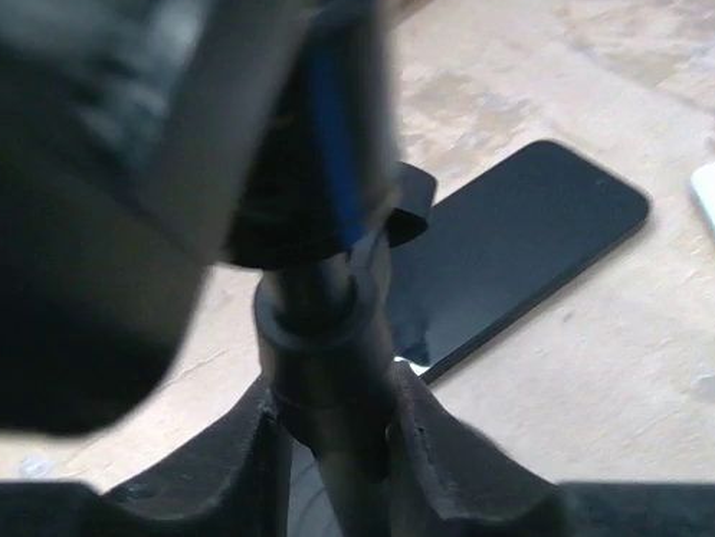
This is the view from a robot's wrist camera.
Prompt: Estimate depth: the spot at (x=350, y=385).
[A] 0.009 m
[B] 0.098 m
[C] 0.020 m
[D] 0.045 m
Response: [B] 0.098 m

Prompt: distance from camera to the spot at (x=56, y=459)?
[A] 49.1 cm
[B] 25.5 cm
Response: [B] 25.5 cm

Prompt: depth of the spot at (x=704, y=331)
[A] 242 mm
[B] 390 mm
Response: [A] 242 mm

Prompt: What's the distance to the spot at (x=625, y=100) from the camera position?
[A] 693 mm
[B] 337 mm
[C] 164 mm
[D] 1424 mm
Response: [B] 337 mm

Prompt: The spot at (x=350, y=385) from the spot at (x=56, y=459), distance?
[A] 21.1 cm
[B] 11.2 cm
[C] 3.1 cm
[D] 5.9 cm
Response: [A] 21.1 cm

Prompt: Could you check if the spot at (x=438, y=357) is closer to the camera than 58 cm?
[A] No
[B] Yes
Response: [B] Yes

